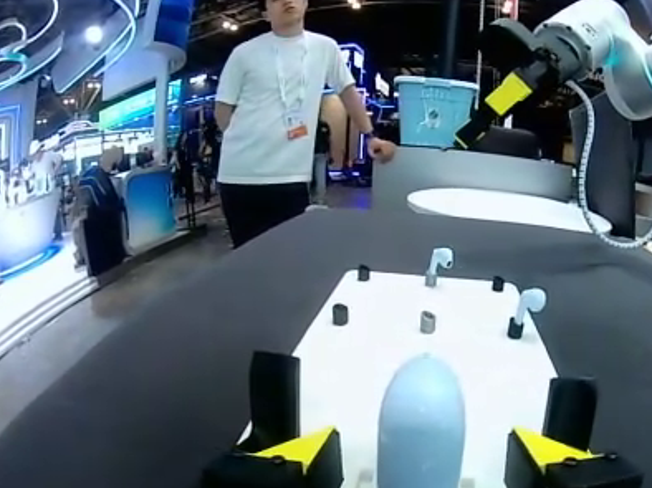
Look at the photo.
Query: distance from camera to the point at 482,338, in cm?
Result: Approximately 20 centimetres.
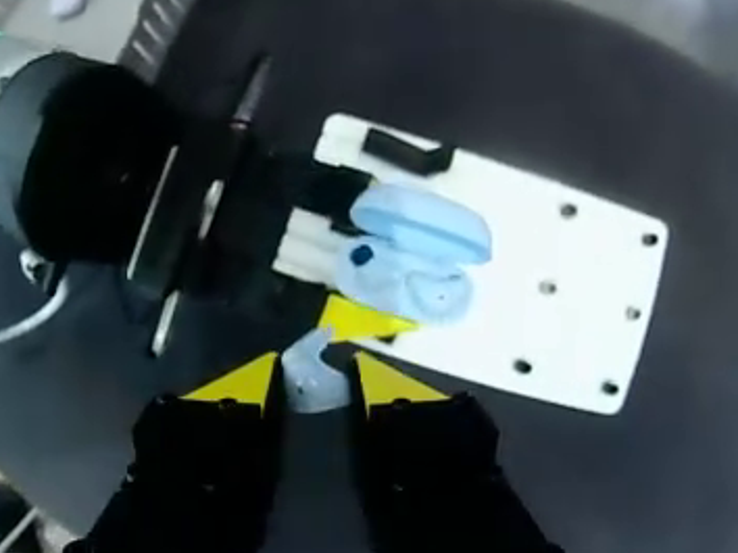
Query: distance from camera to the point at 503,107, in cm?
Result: Approximately 32 centimetres.
